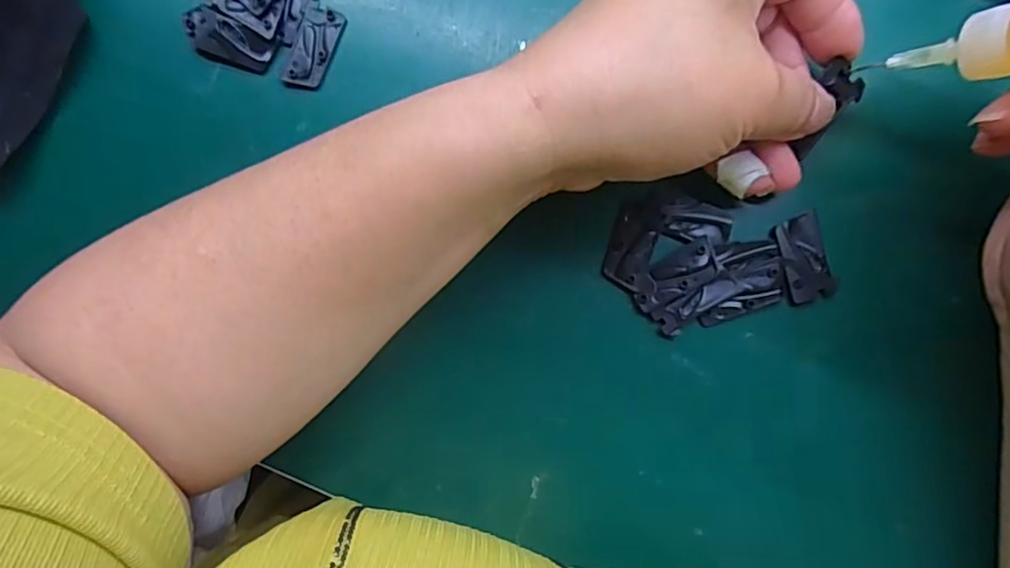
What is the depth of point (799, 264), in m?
0.240
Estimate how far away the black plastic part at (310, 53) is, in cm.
26.1
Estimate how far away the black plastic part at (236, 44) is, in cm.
26.3
